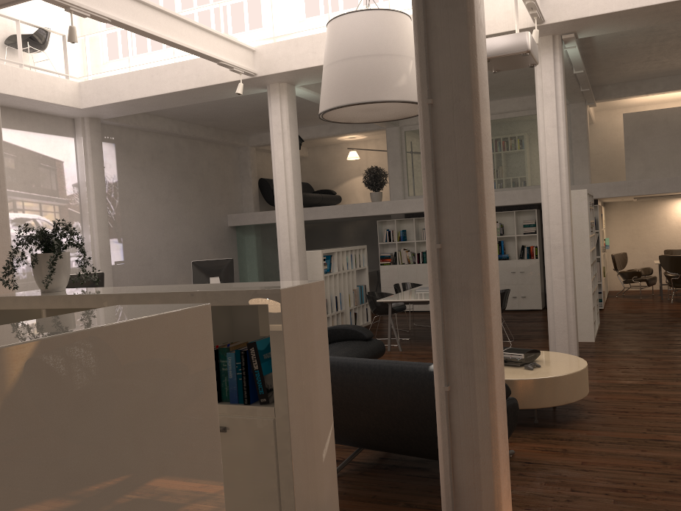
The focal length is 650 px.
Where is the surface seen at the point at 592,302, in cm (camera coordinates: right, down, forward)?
(445, 83, 1148)

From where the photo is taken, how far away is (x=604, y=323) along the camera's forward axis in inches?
527

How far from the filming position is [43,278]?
4434 mm

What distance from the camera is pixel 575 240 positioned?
1153cm

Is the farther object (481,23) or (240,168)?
(240,168)

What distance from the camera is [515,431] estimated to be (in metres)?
6.81

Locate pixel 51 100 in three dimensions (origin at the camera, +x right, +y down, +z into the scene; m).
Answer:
(-5.40, -2.90, 12.23)

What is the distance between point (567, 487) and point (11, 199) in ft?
36.7

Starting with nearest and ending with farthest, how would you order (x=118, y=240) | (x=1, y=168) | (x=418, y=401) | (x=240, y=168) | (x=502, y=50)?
(x=418, y=401), (x=1, y=168), (x=502, y=50), (x=118, y=240), (x=240, y=168)

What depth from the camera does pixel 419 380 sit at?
503 centimetres

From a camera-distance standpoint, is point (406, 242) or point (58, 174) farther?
point (406, 242)

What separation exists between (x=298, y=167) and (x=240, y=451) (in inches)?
354

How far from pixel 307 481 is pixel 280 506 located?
0.66 ft

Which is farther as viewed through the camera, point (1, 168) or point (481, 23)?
point (1, 168)

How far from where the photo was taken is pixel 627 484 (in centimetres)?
528

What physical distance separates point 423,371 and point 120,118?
11.9 metres

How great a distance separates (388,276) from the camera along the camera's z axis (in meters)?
17.5

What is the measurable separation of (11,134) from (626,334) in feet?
40.0

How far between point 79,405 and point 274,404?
1454mm

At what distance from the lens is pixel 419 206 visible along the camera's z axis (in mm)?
16612

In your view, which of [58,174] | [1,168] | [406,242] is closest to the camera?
[1,168]

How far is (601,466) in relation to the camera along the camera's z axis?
18.7 feet

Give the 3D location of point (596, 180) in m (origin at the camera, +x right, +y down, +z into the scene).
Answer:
(7.63, -2.23, 19.35)
